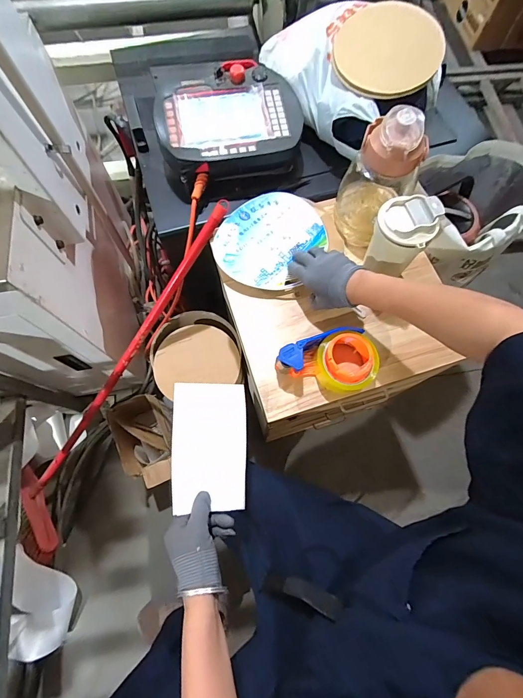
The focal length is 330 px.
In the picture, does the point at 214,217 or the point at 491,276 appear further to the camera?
the point at 491,276

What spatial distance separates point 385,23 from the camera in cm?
61.2

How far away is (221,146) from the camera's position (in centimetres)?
62.6

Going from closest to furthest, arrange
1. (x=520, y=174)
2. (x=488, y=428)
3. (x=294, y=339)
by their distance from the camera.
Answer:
(x=488, y=428), (x=294, y=339), (x=520, y=174)

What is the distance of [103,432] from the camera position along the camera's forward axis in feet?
3.350

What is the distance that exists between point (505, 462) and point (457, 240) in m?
0.453

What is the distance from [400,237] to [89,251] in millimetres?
666

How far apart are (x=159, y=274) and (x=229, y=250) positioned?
469 mm

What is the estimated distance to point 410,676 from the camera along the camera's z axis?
224 millimetres

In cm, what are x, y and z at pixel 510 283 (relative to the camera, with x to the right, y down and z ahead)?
(97.8, -25.5, 128.8)

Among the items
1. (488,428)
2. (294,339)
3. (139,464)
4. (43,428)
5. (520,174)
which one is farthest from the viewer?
(43,428)

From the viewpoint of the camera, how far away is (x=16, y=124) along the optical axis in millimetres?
480

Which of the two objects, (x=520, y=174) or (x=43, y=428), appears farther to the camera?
(x=43, y=428)

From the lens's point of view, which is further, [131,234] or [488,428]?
[131,234]

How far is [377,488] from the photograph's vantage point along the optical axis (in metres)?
1.024

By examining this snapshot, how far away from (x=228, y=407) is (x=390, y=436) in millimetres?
766

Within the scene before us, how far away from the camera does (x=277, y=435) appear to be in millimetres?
952

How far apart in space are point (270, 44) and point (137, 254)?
0.617 meters

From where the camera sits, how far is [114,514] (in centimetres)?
99.8

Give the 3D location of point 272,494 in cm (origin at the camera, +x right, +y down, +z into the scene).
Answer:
(1.7, 23.6, 53.4)

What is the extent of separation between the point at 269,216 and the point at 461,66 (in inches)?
69.26

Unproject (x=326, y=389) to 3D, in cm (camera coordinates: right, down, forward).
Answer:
(11.0, 6.9, 55.4)

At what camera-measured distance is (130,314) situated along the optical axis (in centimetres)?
102.6
